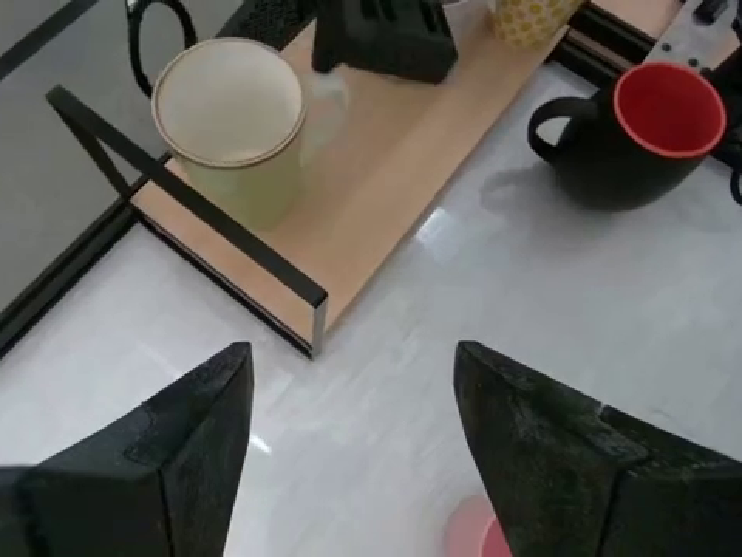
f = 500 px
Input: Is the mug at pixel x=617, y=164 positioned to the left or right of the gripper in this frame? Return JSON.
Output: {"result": "right"}
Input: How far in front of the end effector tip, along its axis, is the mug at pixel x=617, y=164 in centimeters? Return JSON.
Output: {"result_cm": 31.0}
